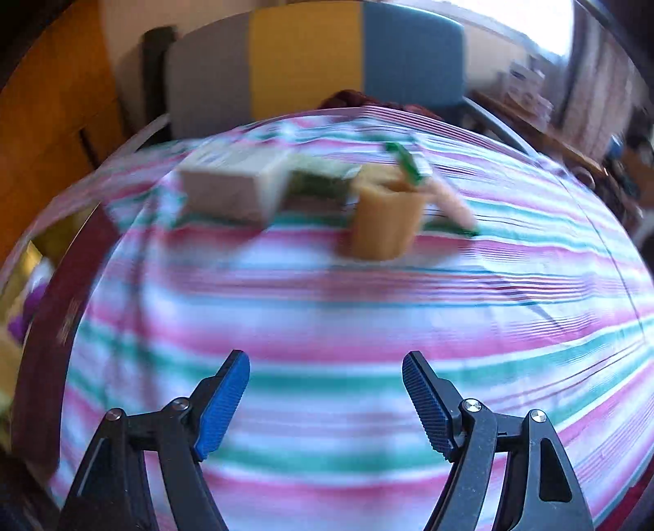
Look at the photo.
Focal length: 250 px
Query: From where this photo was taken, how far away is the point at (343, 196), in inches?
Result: 8.4 in
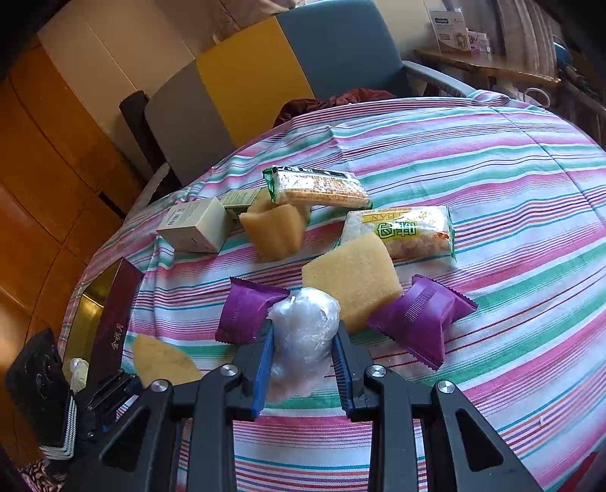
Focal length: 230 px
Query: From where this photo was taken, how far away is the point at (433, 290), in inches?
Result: 5.1 in
